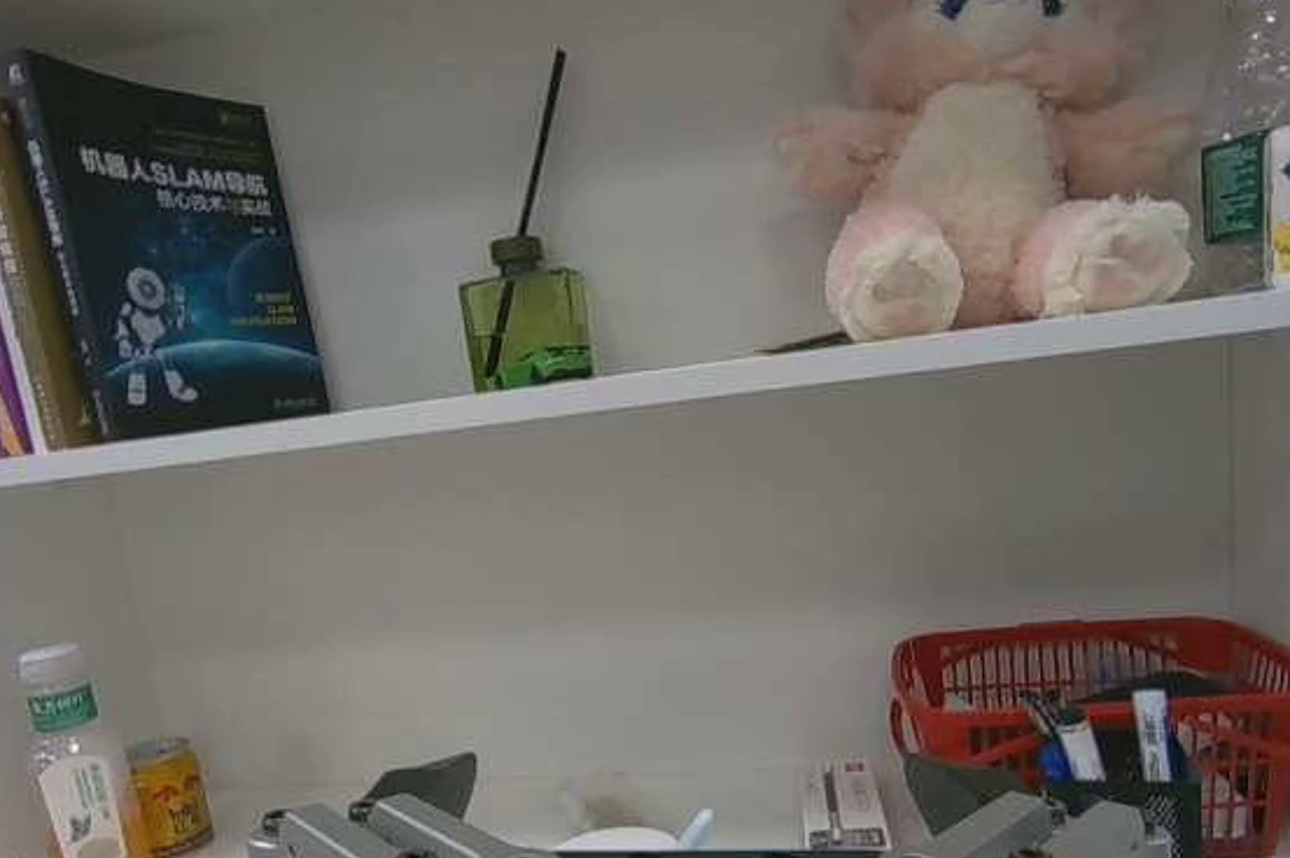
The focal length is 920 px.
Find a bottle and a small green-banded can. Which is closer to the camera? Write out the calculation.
Bottle: pixel (73, 784), depth ≈ 65.9 cm
Small green-banded can: pixel (171, 796), depth ≈ 74.8 cm
Depths: 65.9 < 74.8
Closer: bottle
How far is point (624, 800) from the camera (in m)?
0.745
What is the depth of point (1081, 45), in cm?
56.2
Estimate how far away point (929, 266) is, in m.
0.487
